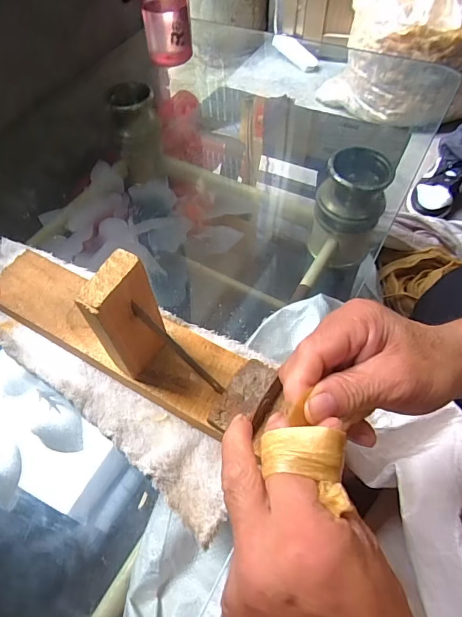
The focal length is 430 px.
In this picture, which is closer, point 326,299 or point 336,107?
point 326,299

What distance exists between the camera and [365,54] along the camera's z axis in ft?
3.891

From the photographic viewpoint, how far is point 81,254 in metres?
0.417

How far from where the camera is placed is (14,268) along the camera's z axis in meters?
0.380

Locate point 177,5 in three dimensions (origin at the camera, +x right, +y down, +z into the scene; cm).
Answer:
(-7.8, -43.2, 58.8)

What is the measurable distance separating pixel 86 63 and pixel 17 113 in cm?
14.6

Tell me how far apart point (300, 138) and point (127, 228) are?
14.78 inches

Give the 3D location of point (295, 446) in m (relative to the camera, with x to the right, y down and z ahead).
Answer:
(0.030, 0.067, 0.219)

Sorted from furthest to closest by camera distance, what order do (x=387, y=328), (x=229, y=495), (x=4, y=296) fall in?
1. (x=4, y=296)
2. (x=387, y=328)
3. (x=229, y=495)

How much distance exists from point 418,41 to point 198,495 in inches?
49.31

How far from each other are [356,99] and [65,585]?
4.627 ft

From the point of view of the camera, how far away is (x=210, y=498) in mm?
296

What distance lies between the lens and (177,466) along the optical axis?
0.304m

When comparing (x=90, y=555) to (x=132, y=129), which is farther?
(x=132, y=129)

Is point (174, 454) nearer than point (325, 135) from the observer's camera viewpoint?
Yes

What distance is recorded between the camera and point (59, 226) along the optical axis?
0.439 m

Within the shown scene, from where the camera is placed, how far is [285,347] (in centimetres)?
41.3

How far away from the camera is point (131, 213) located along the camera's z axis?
0.450 m

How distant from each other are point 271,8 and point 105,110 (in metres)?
1.389

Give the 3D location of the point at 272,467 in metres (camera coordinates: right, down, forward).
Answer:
(0.019, 0.076, 0.215)

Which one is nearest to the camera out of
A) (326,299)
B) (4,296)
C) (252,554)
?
(252,554)

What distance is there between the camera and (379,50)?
115.3 cm

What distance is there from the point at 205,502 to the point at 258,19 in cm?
177.5
